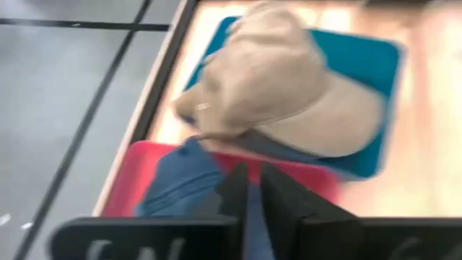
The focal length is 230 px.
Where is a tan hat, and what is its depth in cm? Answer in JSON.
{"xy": [268, 90], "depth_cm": 23.1}
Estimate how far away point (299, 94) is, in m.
0.25
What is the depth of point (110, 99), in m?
1.58
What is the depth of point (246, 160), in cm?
27.7
